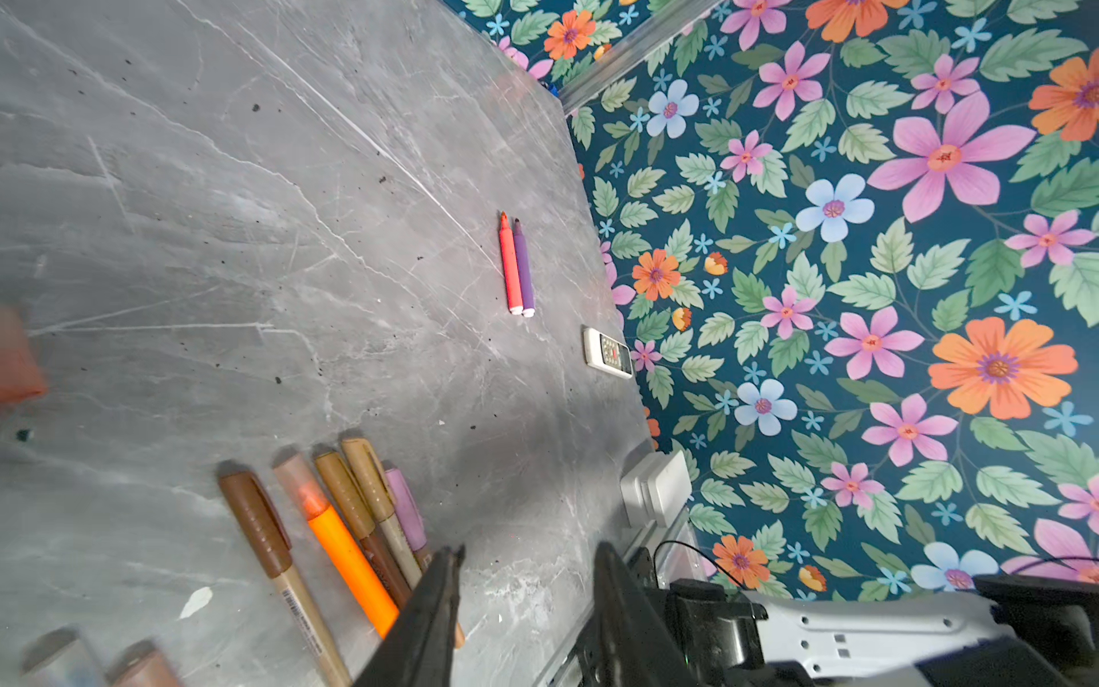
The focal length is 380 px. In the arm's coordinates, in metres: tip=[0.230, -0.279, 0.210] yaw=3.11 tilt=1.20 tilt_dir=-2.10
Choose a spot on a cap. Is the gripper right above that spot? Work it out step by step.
Cap: pixel (249, 504)
Spot straight below the gripper: (243, 564)
Offset right in the picture ≈ -0.009 m
Offset up in the picture ≈ 0.027 m
Picture right, in the arm's axes = (cos(yaw), sin(yaw)) = (cos(3.11), sin(3.11)) = (-1.000, 0.032)
Picture up, in the arm's axes = (-sin(yaw), cos(yaw)) = (-0.032, -1.000)
Move = offset right · picture right + offset up · picture up = -0.009 · (-1.000, 0.032) + 0.027 · (-0.032, -1.000) = (0.008, -0.027) m
Target = tip + move = (0.230, -0.279) + (0.008, -0.027) = (0.238, -0.306) m
Length of the move = √(0.008² + (-0.027)²) = 0.028 m
Lined up (within 0.02 m)? 0.028 ≥ 0.02, so no
